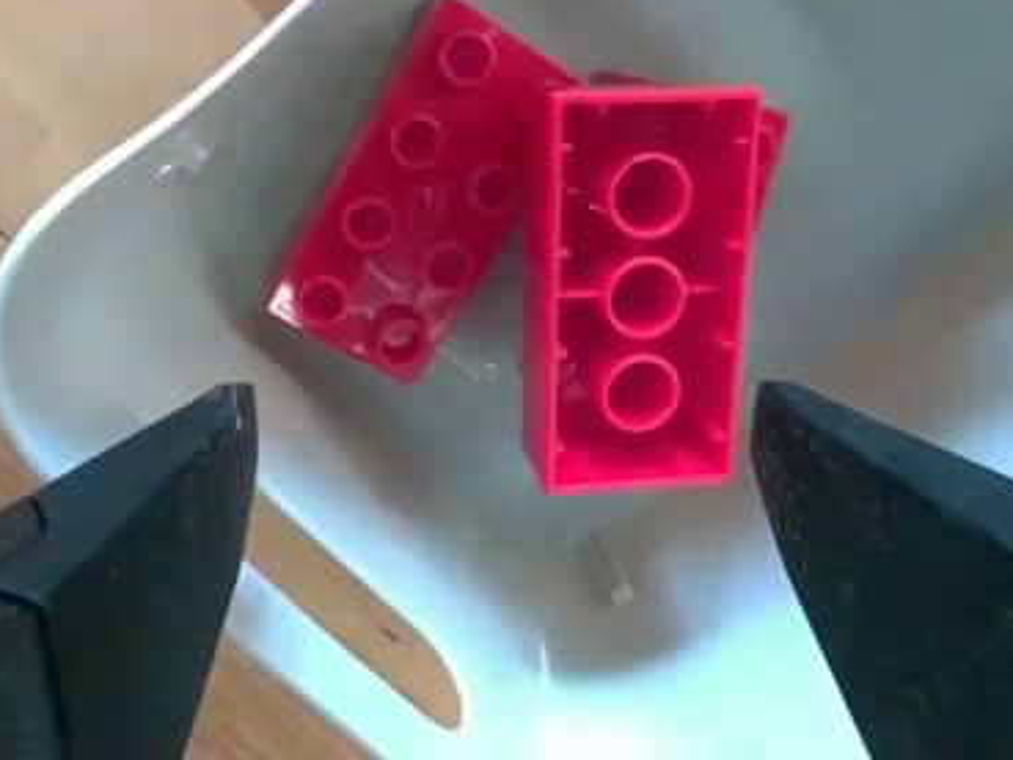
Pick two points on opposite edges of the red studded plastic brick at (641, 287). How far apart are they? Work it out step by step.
Real size: about 6.3 cm
Endpoints: (639, 487), (644, 90)
Apparent size = sqrt((644 - 639)^2 + (487 - 90)^2) = 397 px
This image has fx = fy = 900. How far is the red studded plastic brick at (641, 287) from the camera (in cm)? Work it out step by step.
Depth = focal length * real size / apparent size = 900 * 6.3 / 397 = 14.3 cm
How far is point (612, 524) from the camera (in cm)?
20.1
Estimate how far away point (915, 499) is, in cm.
7.6
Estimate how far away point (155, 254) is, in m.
0.178
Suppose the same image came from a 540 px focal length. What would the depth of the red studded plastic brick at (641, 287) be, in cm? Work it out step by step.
Depth = focal length * real size / apparent size = 540 * 6.3 / 397 = 8.6 cm
